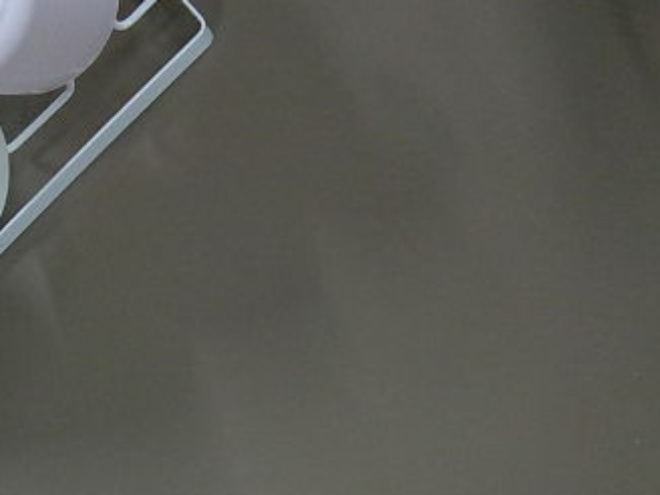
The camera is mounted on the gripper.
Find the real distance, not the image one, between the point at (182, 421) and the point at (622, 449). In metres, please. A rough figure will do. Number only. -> 0.18
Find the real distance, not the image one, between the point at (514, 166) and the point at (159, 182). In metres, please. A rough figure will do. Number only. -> 0.15
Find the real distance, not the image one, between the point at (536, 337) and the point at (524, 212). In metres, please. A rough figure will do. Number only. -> 0.05
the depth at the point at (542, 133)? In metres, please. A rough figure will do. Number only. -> 0.39
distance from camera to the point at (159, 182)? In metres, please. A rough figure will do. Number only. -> 0.40
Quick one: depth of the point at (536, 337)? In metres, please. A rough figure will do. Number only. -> 0.37
